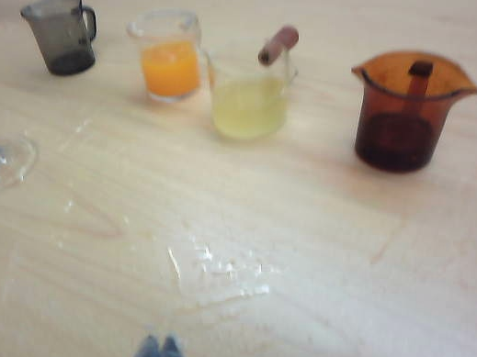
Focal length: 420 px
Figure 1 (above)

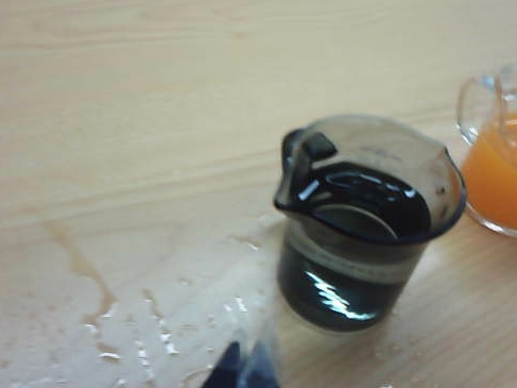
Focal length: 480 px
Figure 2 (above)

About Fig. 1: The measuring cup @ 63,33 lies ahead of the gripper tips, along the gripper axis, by fourteen inches.
